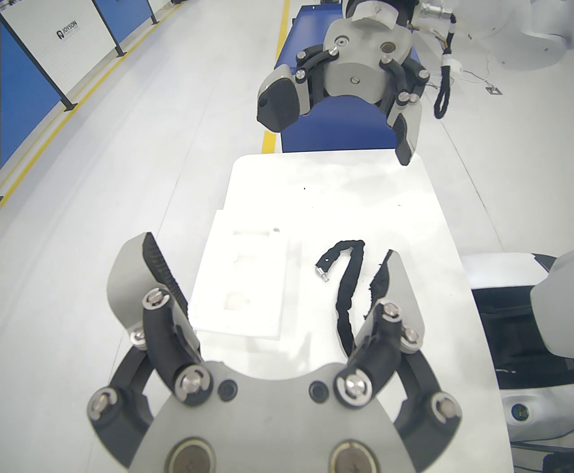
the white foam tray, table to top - 1.6 inches
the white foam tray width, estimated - 8.0 inches
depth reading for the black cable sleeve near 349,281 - 18.7 inches
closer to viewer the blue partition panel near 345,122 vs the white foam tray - the white foam tray
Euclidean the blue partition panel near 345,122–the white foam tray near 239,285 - 23.5 inches
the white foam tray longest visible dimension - 11.4 inches
